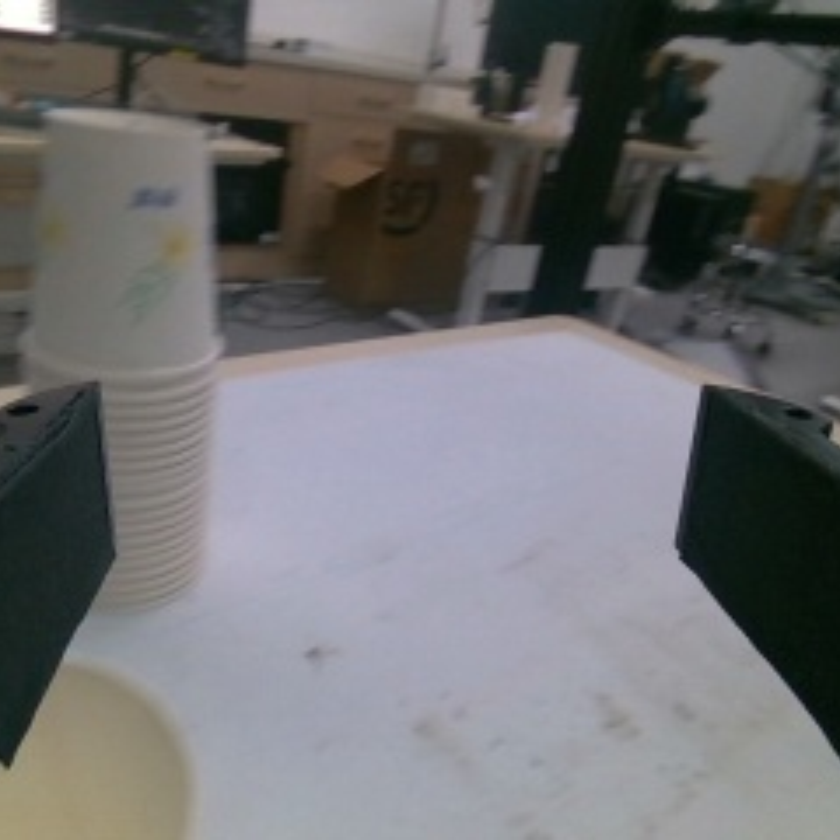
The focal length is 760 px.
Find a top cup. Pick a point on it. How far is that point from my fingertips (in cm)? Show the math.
Where the fingertips would meet: pixel (394, 469), depth ≈ 11.4 cm
Top cup: pixel (124, 250), depth ≈ 24.2 cm
Ahead = object depth - fingertip depth = 24.2 - 11.4 = 12.8 cm
Right of the fingertips ≈ -7.5 cm
Down from the fingertips ≈ -6.2 cm
Total distance = √(ahead² + right² + down²) = √(12.8² + (-7.5)² + (-6.2)²) = 16.1 cm
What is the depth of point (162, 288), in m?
0.252
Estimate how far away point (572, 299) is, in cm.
154.0
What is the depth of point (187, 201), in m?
0.249
